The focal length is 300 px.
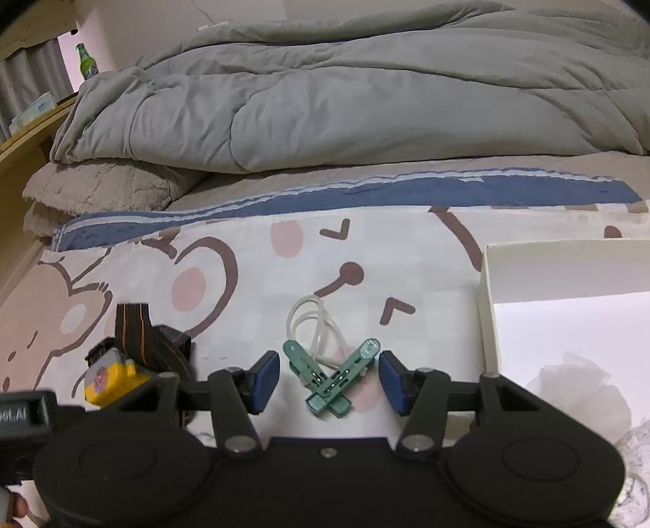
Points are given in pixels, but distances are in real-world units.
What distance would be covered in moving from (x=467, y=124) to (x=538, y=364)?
1.031 ft

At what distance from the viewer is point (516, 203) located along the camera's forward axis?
9.47 inches

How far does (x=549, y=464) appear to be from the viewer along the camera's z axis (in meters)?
0.040

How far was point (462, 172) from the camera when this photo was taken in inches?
11.82

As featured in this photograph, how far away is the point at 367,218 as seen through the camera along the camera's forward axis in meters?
0.237

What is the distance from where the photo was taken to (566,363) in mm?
137

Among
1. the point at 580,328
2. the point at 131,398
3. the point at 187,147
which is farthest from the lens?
the point at 187,147

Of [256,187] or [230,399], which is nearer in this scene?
[230,399]

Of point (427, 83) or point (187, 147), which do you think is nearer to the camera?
point (427, 83)

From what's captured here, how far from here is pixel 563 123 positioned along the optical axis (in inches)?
11.64

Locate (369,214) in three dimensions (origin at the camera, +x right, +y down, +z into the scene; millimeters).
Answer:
(30, -55, 240)

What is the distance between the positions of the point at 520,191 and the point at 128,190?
0.558 meters

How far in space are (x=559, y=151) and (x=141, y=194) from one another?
654 mm

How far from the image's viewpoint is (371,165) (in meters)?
0.387

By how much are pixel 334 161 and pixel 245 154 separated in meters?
0.133

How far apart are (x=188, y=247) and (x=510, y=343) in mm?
291

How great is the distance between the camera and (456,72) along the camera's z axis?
0.320 m

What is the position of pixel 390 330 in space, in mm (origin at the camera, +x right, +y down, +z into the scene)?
(38, 31, 192)

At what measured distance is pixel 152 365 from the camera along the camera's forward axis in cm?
15.5

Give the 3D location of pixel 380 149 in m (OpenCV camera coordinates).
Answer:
(0.063, -0.174, 0.367)

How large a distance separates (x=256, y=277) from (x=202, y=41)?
0.651m

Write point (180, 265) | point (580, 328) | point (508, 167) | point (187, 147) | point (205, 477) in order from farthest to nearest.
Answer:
point (187, 147) → point (508, 167) → point (180, 265) → point (580, 328) → point (205, 477)

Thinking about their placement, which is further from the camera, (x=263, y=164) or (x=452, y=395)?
(x=263, y=164)
